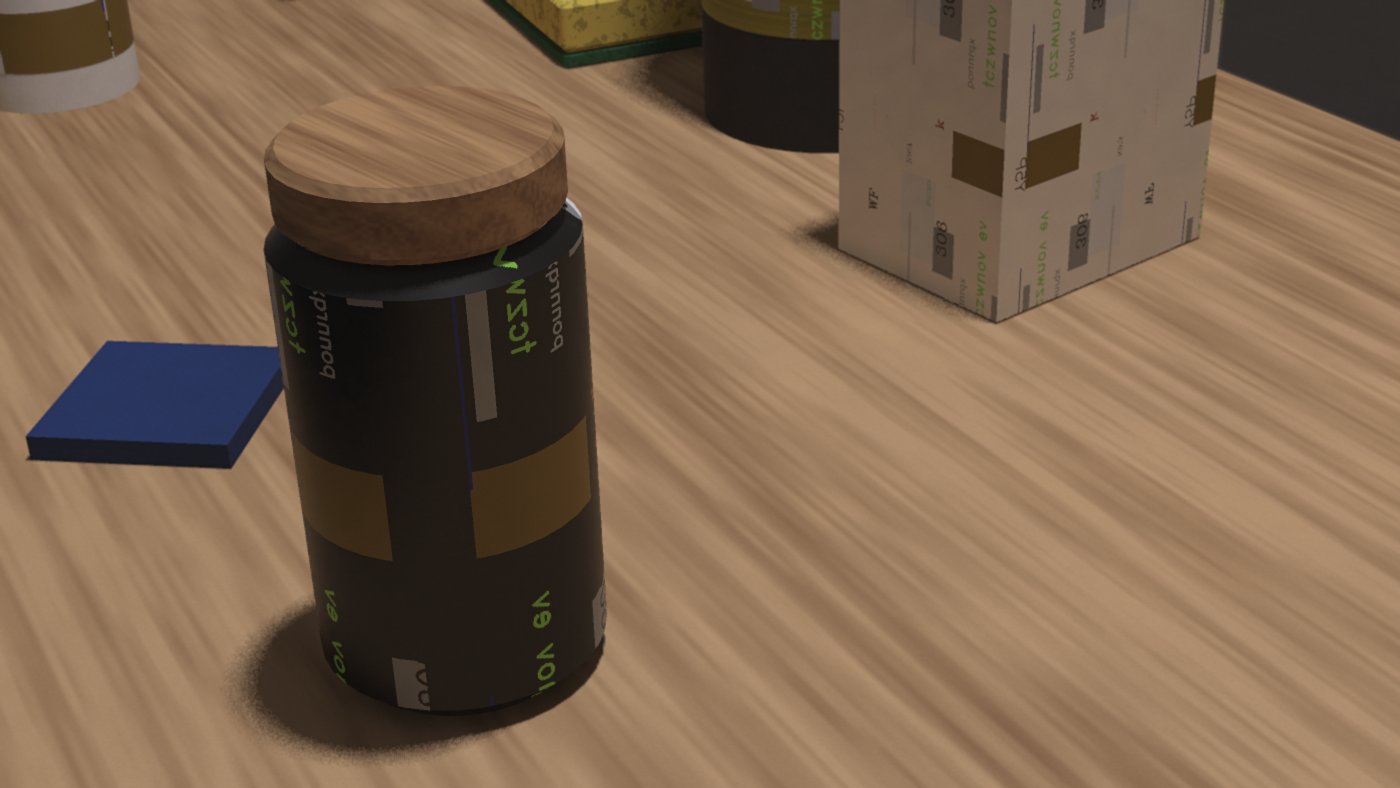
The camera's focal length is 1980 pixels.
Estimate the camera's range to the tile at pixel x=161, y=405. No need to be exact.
~20 inches
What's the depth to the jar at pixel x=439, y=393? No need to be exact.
~14 inches
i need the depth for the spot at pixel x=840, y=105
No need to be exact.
~23 inches
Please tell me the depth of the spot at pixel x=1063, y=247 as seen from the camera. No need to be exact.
~22 inches
